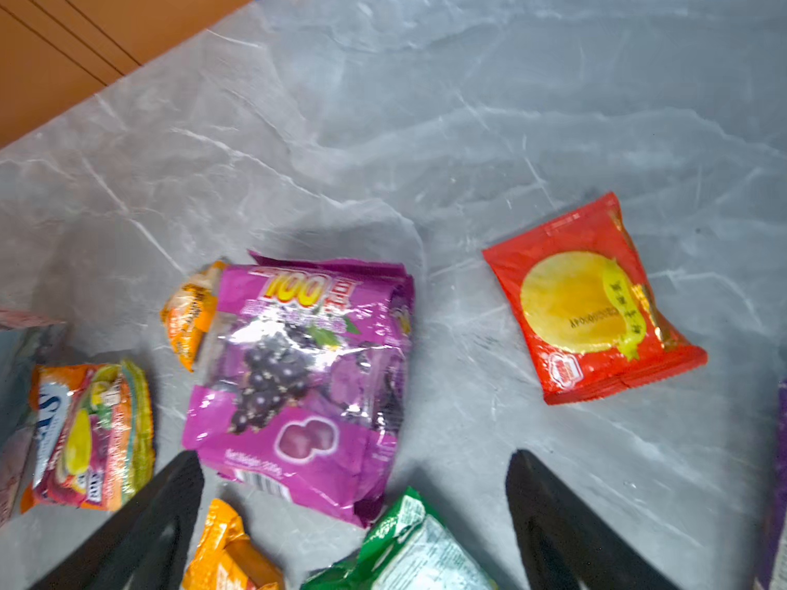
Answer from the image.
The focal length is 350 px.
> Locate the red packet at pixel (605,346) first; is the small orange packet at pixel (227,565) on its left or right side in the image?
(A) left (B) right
A
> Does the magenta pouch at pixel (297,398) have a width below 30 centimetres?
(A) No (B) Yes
B
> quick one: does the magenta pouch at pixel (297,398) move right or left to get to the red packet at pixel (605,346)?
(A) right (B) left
A
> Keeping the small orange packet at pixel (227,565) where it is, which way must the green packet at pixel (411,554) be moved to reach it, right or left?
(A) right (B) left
B
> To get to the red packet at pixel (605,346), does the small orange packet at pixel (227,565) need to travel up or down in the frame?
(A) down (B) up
B
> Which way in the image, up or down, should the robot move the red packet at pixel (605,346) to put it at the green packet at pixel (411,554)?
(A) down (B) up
A
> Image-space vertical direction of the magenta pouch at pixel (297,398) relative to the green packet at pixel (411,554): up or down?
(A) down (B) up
B
